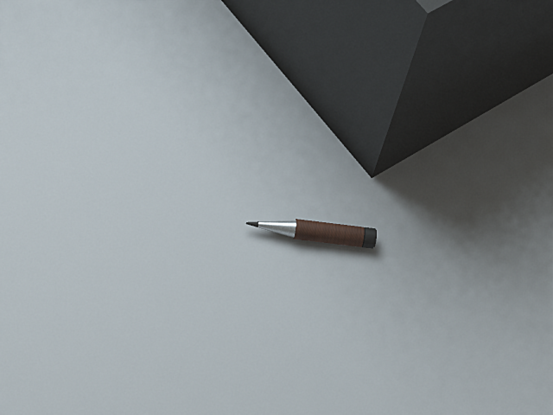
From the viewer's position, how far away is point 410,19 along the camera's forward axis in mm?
1173

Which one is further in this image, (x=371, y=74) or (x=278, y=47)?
(x=278, y=47)

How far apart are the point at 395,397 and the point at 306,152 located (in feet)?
0.74

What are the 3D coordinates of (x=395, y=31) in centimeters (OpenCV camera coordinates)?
(8.7, -12.9, 119.8)

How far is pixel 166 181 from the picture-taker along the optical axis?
1310mm

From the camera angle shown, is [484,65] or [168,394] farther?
[484,65]

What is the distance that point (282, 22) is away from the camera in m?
1.34

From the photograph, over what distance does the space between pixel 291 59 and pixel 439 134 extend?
13.8 cm

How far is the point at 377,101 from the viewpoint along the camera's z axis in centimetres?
126.9

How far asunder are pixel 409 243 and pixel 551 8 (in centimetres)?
21.8

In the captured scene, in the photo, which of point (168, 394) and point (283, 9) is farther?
point (283, 9)

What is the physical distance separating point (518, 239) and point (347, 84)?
7.44 inches

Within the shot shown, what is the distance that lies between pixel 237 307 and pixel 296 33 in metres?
0.23

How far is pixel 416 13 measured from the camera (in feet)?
3.82

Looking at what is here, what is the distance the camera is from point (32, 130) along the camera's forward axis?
1.32 meters

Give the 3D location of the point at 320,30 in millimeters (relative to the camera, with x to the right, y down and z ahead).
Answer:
(35, -140, 1291)

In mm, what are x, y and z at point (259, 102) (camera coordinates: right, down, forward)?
(-14, -88, 1361)

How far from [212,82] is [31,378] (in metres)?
0.31

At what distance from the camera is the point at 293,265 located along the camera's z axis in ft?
4.21

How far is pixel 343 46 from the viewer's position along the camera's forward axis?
127.2 cm

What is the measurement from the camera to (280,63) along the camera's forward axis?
4.512ft
